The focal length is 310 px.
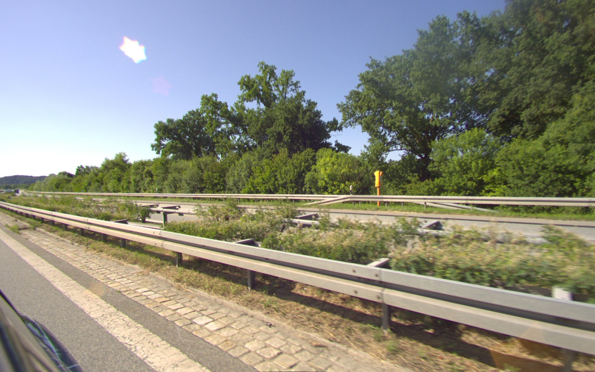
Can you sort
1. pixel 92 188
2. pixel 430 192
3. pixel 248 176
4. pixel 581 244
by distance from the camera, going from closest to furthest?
1. pixel 581 244
2. pixel 430 192
3. pixel 248 176
4. pixel 92 188

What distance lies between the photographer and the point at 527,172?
46.9 feet

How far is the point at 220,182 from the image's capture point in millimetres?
30595

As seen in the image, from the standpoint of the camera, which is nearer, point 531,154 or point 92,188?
point 531,154

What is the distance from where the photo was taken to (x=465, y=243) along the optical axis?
285 centimetres

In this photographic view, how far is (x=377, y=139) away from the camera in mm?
26829

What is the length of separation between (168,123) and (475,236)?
73352mm

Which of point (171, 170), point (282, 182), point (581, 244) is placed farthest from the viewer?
point (171, 170)

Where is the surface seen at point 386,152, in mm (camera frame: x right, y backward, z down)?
(8747, -28731, -2953)

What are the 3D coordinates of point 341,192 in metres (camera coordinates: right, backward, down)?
(3.57, -22.46, 0.56)

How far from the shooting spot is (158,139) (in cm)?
6766

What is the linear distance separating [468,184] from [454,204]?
6.07 ft

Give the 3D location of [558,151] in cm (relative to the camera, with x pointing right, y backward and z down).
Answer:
(1216, -1415, -150)

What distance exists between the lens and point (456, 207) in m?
15.2

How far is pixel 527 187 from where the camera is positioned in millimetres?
14269

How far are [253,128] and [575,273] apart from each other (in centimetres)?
4152

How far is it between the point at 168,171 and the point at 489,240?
4170 cm

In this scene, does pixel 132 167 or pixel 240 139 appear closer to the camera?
pixel 132 167

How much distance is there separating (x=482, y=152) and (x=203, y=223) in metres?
14.4

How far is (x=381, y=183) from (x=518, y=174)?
631 centimetres

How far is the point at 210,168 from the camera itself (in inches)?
1260

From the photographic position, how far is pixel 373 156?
2573 cm

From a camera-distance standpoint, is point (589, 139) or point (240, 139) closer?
point (589, 139)
